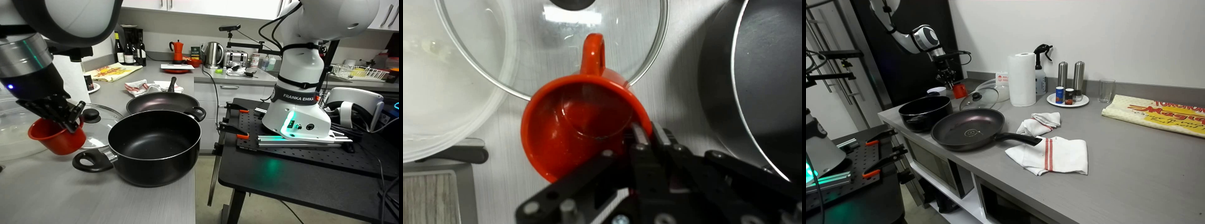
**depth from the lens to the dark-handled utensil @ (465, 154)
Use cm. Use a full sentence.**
From the viewpoint of this photo, the dark-handled utensil @ (465, 154) is 29.4 centimetres away.

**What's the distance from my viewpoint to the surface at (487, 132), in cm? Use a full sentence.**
The distance between the camera and the surface at (487, 132) comes out to 30.4 centimetres.

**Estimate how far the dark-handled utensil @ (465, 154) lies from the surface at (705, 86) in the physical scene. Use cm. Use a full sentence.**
The distance separating the surface at (705, 86) and the dark-handled utensil @ (465, 154) is roughly 29.8 centimetres.

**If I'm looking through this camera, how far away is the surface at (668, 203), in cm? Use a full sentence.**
The range from the camera to the surface at (668, 203) is 8.0 centimetres.

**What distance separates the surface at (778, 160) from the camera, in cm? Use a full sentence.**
In this image, the depth of the surface at (778, 160) is roughly 27.1 centimetres.

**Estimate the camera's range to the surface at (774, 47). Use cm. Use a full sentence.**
In this image, the depth of the surface at (774, 47) is roughly 28.1 centimetres.

